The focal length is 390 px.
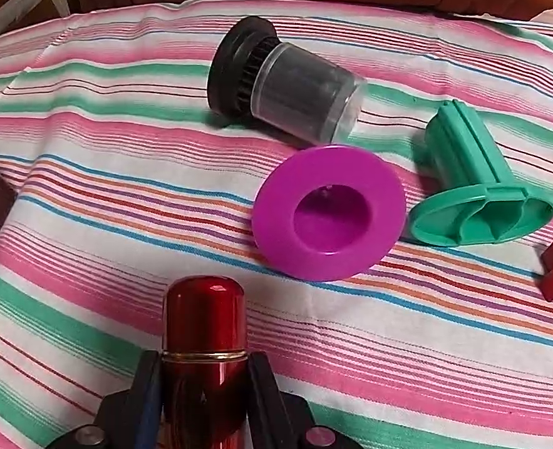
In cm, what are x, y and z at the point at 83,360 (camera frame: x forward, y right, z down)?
(13.3, -7.6, 5.5)

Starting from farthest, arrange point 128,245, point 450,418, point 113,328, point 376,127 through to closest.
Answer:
point 376,127 > point 128,245 > point 113,328 > point 450,418

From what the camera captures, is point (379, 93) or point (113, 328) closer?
point (113, 328)

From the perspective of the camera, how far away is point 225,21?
0.896 ft

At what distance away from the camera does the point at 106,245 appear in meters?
0.164

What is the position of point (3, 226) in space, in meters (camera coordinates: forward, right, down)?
(0.175, -0.150, -0.002)

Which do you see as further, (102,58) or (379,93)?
(102,58)

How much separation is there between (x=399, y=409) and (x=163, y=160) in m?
0.158

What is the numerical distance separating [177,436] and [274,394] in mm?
30

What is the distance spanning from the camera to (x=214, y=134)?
20.1 centimetres

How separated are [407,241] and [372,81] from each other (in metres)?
0.110

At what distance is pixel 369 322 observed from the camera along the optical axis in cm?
14.0

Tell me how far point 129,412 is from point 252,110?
0.144m

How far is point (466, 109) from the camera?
15.9cm

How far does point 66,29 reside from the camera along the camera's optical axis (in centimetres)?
32.6

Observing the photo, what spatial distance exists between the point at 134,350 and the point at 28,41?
39.9cm

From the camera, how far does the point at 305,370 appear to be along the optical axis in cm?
13.0

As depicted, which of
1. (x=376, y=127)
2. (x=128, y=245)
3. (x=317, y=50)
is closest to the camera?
(x=128, y=245)

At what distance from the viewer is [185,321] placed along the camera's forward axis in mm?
104

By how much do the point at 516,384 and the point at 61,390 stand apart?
18.4cm

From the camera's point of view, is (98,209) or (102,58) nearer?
(98,209)

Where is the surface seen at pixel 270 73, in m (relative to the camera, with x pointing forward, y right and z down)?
(0.165, 0.000, -0.068)

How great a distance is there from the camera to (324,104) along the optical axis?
0.164 meters
